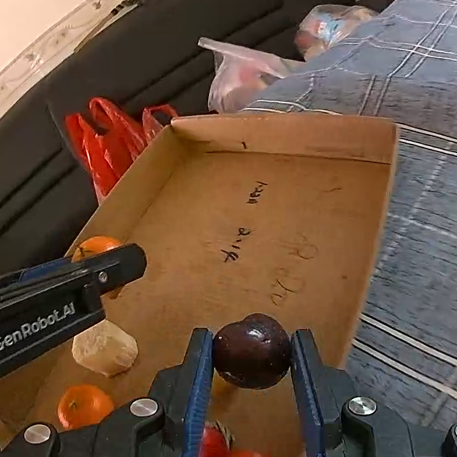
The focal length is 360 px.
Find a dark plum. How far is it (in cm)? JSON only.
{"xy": [252, 350], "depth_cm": 11.1}
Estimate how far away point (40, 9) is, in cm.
87.3
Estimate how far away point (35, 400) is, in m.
0.22
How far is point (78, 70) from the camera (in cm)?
89.8
